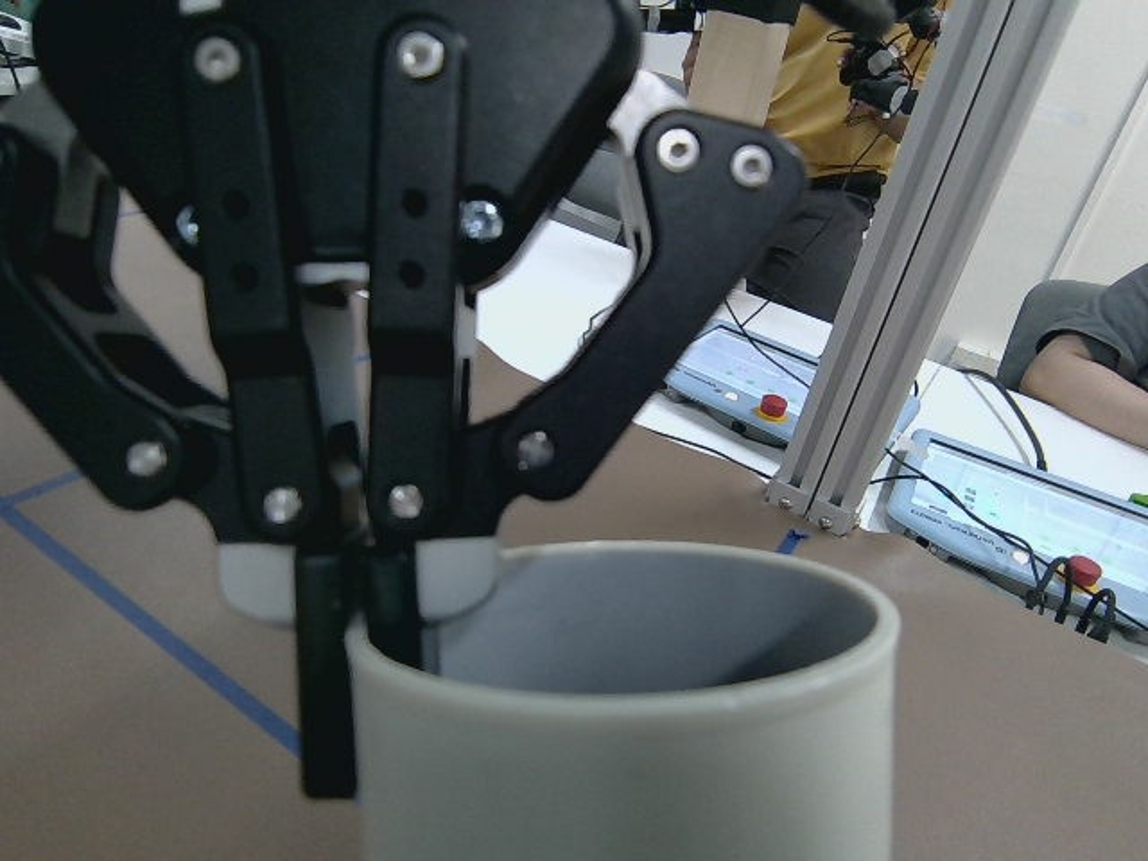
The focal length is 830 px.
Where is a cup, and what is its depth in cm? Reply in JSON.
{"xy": [643, 700], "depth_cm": 9.2}
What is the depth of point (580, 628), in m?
0.150
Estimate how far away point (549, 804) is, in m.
0.093
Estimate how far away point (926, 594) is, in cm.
58.8
